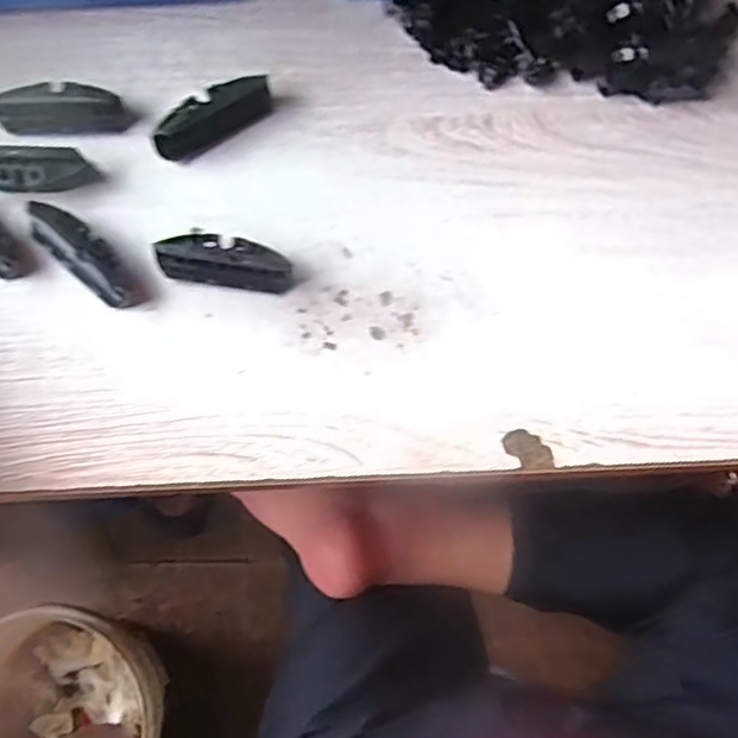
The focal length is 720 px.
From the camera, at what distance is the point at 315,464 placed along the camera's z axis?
14.19 inches

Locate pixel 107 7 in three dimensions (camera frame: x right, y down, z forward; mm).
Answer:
(-151, -206, 419)

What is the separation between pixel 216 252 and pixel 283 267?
0.114 ft

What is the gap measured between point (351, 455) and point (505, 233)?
5.91 inches

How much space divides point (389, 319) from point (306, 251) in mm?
59

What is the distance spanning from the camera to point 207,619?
3.562ft

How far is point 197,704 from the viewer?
1.063 m

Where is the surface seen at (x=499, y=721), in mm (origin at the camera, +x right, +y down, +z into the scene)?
(84, 230, 457)

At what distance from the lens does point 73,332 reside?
0.371 m

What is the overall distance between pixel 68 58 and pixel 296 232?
0.561 feet

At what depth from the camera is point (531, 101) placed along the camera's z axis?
1.423 feet

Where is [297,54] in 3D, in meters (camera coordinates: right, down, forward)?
(-0.043, -0.179, 0.429)

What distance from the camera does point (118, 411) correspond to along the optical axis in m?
0.359

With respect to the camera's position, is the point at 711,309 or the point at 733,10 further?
the point at 733,10

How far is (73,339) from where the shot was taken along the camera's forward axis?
37.0 centimetres

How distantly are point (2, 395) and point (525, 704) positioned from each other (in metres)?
0.370

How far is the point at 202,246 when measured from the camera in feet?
1.216

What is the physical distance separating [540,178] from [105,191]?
239 mm

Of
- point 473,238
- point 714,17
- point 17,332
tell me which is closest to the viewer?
point 17,332

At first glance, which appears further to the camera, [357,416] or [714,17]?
[714,17]

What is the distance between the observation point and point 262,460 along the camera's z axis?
0.359m

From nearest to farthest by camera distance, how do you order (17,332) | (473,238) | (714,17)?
(17,332), (473,238), (714,17)
